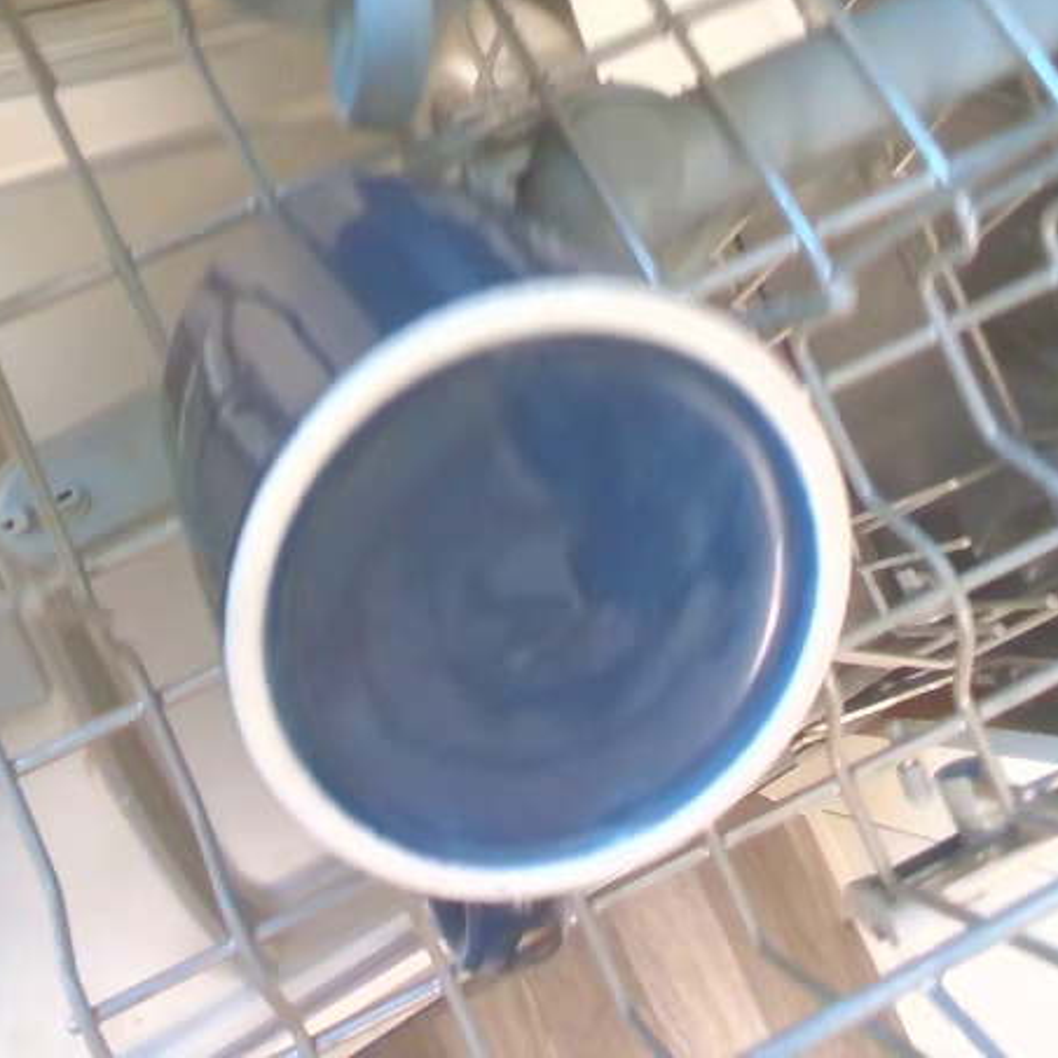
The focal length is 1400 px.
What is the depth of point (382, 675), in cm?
18.1
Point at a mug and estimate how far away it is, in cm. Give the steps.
Position in the image: (513, 509)
Edges: (262, 774), (677, 301)
Size in pixels = sqrt((677 - 262)^2 + (774 - 301)^2) = 629 px
Physical size ≈ 7.7 cm
Distance = focal length * physical size / size in pixels = 1400 * 7.7 / 629 = 17.1 cm
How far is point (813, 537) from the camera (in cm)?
18.4
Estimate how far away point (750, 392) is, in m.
0.174
